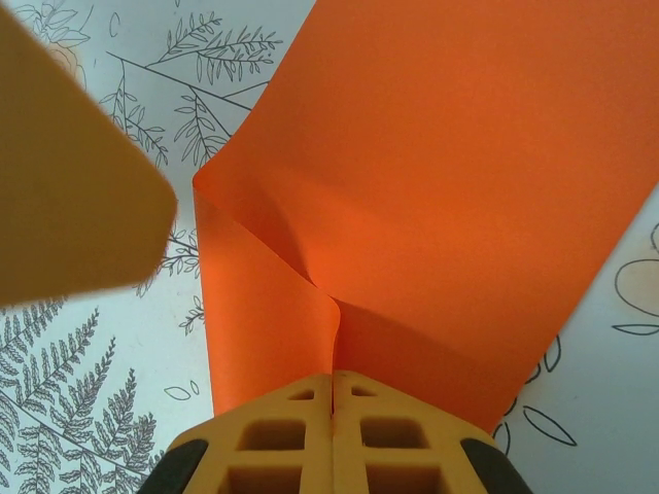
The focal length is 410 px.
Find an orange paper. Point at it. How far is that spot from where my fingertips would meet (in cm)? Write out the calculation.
Where the fingertips would meet: at (333, 394), depth: about 9.4 cm
Orange paper: at (436, 174), depth: about 9.6 cm
Ahead = object depth - fingertip depth = 9.6 - 9.4 = 0.2 cm
Right of the fingertips: about 2.4 cm
Down from the fingertips: about -5.1 cm
Straight-line distance = sqrt(ahead^2 + right^2 + down^2) = sqrt(0.2^2 + 2.4^2 + (-5.1)^2) = 5.6 cm
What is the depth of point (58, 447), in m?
0.128
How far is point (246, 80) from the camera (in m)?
0.125
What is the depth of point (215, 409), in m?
0.108
